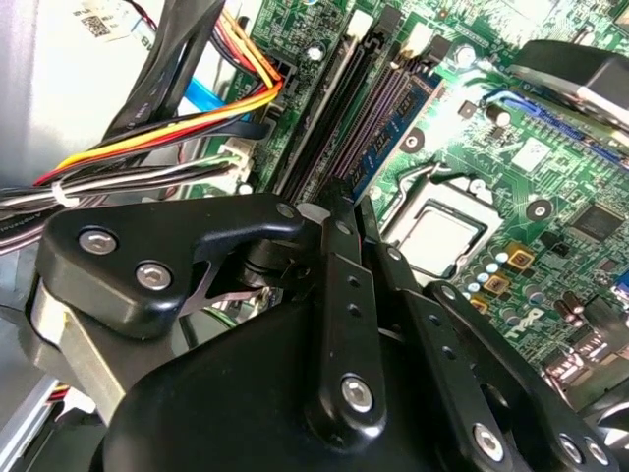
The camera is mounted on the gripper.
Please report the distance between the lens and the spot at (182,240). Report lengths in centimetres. 8.6
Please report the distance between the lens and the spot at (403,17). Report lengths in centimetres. 14.7
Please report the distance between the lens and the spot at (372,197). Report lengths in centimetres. 18.7
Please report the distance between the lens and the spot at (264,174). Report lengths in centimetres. 17.6
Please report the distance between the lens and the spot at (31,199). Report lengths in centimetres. 12.5
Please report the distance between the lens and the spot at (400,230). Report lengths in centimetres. 19.1
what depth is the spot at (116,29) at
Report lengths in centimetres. 11.5
